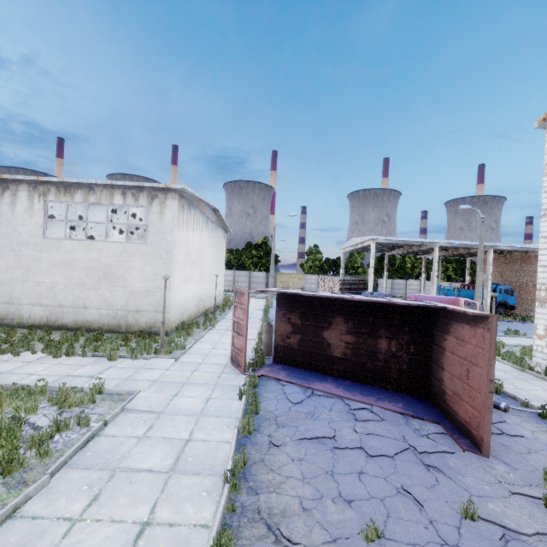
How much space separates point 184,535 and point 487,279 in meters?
36.5

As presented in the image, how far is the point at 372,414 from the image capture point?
7.50 metres

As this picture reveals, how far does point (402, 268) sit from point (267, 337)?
172 feet

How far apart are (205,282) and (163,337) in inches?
426

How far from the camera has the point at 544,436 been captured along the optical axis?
6.97 m

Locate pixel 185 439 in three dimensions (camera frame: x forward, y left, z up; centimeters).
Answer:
(595, 193, -362)

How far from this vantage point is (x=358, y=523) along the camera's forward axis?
13.6 ft

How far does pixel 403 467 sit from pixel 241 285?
43.2m

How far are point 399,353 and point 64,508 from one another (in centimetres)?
871

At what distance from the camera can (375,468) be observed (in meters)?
5.44

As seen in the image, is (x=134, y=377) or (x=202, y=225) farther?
(x=202, y=225)

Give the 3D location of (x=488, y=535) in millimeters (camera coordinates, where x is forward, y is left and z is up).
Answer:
(4070, -3199, -3899)

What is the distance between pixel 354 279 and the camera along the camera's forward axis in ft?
109

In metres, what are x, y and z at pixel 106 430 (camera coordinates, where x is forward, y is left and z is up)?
(6.20, 3.79, -3.56)

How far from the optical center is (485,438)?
19.3 ft

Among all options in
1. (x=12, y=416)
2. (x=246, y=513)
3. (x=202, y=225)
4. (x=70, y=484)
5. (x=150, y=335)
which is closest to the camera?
(x=246, y=513)

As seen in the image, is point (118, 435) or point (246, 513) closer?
point (246, 513)

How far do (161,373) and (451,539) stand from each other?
8.63 metres

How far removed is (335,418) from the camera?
7281mm

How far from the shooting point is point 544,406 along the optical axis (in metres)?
7.89

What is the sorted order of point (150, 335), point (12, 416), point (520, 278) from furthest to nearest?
1. point (520, 278)
2. point (150, 335)
3. point (12, 416)

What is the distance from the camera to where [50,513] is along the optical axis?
410cm

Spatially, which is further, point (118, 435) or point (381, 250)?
point (381, 250)
